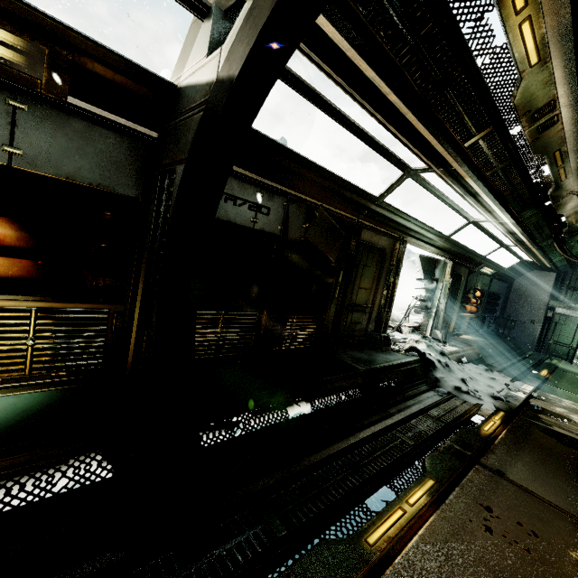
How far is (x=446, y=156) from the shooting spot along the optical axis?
411 centimetres

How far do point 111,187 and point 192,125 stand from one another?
119 cm

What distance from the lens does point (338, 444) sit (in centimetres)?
371

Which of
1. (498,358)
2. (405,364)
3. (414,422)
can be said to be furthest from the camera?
(498,358)

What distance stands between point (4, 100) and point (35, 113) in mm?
196

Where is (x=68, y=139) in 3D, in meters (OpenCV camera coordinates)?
(-2.04, -1.38, 2.67)

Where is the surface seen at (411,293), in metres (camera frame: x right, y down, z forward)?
(9.42, 0.38, 22.25)

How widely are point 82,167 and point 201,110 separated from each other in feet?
4.55

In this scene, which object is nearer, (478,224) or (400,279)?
(478,224)

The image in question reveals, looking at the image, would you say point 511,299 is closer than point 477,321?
No

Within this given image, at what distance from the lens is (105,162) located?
2887mm

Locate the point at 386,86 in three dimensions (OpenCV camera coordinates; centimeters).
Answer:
(96, -200, 285)

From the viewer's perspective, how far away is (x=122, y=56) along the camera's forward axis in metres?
2.45

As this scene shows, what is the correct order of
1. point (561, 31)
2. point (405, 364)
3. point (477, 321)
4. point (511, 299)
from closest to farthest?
point (561, 31)
point (405, 364)
point (477, 321)
point (511, 299)

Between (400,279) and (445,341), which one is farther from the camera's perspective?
(400,279)

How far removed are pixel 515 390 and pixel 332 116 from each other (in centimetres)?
797

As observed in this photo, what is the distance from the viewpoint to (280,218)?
4477mm

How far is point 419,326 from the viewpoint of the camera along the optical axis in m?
10.8

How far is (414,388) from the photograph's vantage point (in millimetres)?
6125

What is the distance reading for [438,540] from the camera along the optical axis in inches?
103

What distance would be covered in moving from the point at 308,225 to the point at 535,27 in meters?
3.20

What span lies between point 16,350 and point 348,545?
3548 millimetres

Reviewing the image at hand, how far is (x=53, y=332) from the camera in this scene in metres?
2.93
